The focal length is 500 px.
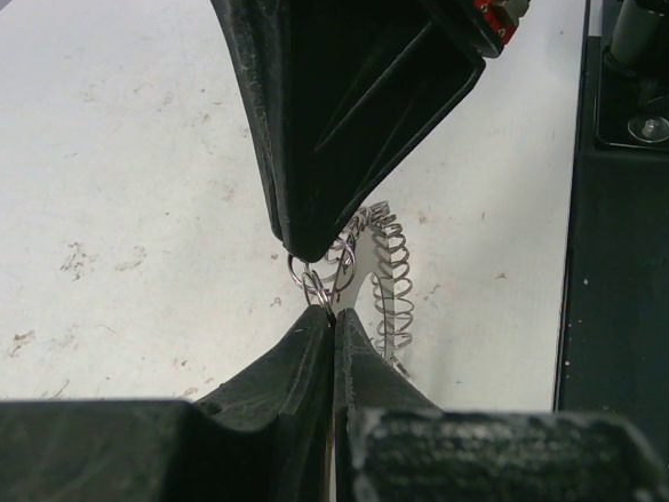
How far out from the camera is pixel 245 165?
414mm

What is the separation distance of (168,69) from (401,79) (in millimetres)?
442

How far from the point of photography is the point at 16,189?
1.462 feet

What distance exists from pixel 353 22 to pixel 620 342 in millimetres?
247

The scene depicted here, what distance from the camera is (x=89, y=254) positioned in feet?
1.27

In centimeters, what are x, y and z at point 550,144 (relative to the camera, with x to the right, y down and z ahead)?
(16.5, -8.1, 37.2)

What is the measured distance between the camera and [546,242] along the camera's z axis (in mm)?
325

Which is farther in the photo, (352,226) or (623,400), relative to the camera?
(623,400)

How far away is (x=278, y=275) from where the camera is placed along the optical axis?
1.137 feet

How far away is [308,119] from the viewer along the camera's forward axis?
13.5 cm

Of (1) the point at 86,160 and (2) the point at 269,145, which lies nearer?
(2) the point at 269,145

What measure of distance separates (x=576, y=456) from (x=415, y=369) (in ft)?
0.89

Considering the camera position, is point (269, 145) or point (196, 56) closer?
point (269, 145)

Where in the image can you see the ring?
(319, 289)

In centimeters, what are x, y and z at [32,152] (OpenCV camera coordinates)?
(-28.3, -9.2, 47.2)

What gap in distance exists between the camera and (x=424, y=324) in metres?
0.31

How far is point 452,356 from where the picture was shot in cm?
29.3

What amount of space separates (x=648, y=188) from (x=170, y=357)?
344 millimetres
